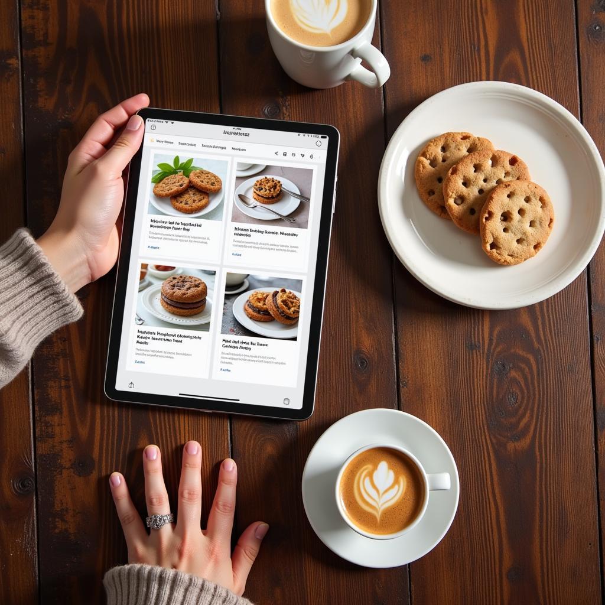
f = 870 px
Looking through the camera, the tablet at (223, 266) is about 0.757 meters away.
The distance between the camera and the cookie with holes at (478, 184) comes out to 0.740 meters.
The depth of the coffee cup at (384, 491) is 0.712 meters.
